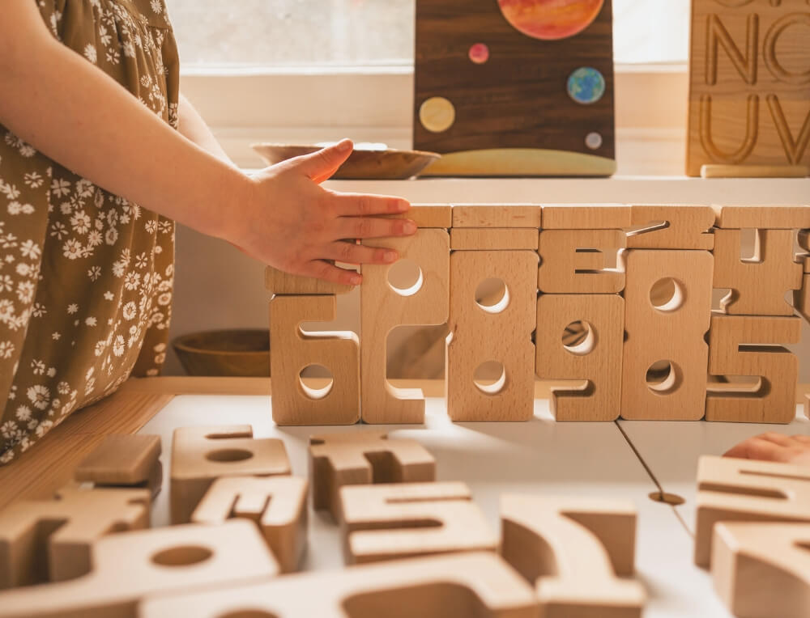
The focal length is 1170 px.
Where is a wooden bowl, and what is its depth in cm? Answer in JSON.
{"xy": [359, 161], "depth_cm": 110.7}
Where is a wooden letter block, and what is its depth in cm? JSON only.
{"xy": [399, 314], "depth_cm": 91.9}
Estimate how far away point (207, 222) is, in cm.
88.0
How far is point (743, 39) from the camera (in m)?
1.187
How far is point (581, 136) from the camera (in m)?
1.205
